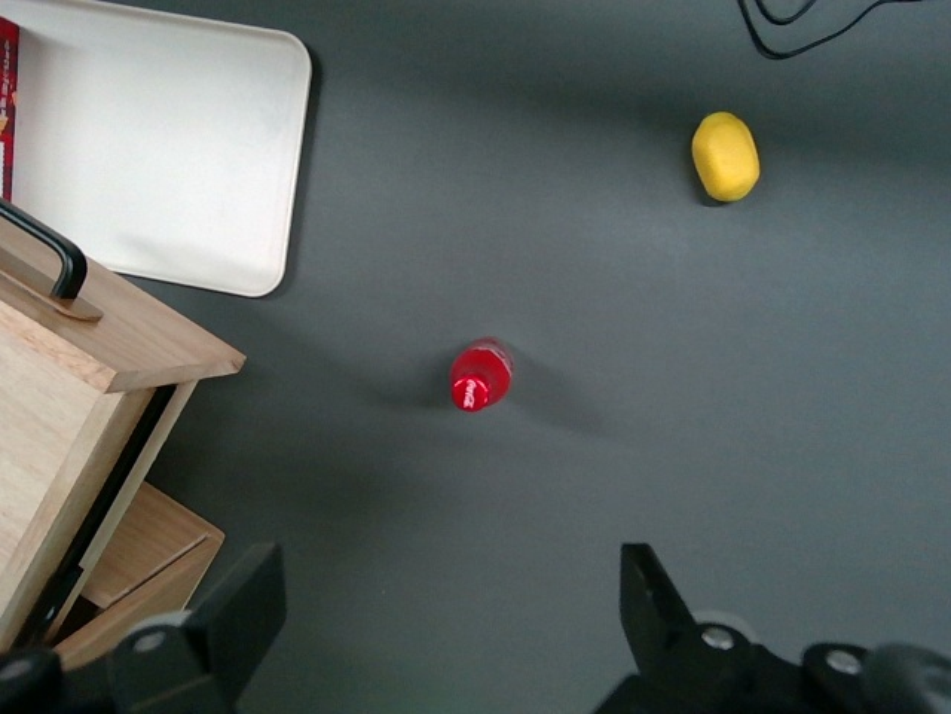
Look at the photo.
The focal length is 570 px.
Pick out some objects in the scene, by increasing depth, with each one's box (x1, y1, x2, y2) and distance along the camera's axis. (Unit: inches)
wooden box: [0, 202, 244, 652]; 12.2 in
red bottle: [450, 338, 513, 412]; 16.8 in
yellow lemon: [691, 112, 759, 202]; 20.9 in
white tray: [0, 0, 312, 296]; 23.7 in

